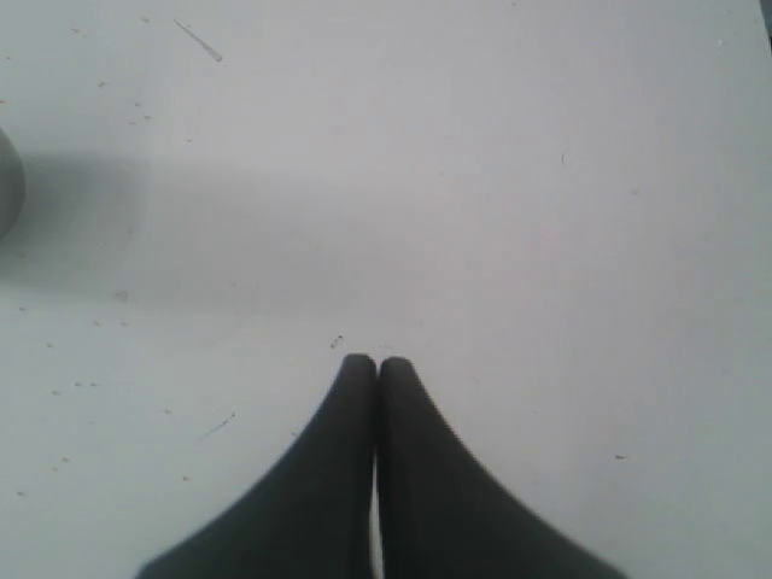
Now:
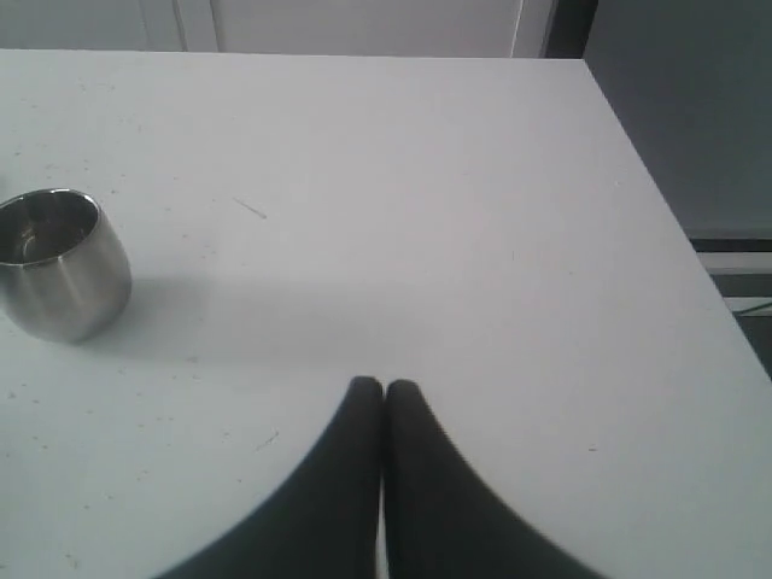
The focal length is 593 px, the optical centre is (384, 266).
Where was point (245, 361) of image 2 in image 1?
[191, 302]
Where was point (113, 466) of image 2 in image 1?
[20, 450]
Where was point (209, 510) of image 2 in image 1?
[146, 520]
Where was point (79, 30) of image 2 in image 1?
out of view
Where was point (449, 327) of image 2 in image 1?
[465, 266]
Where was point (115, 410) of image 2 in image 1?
[17, 368]
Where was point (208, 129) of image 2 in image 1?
out of view
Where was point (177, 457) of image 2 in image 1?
[103, 443]
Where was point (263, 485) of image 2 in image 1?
[215, 488]
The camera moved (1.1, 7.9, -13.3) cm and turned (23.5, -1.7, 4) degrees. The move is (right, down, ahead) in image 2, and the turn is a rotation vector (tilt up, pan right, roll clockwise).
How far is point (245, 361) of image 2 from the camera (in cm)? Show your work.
Match in image 1: (191, 302)
Lens distortion: small
With the camera's turn undone = (191, 302) rotated by (-23.5, 1.7, -4) degrees = (200, 581)
Shift in y = 581 - 361 = 220 px
Pixels from centre = 581 - 266 = 315 px
Depth = (focal length × move down - pixels from centre × move ahead) / shift = (593 × 7.9 - 315 × (-13.3)) / 220 = (4684.7 - (-4189.5)) / 220 = 8874.2 / 220 = 40.3 cm
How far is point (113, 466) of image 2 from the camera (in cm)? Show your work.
Match in image 1: (20, 450)
Lens distortion: small
With the camera's turn undone = (20, 450) rotated by (-23.5, 1.7, -4) degrees = (-23, 803)
Shift in y = 803 - 466 = 337 px
Pixels from centre = 803 - 266 = 537 px
Depth = (focal length × move down - pixels from centre × move ahead) / shift = (593 × 7.9 - 537 × (-13.3)) / 337 = (4684.7 - (-7142.1)) / 337 = 11826.8 / 337 = 35.1 cm
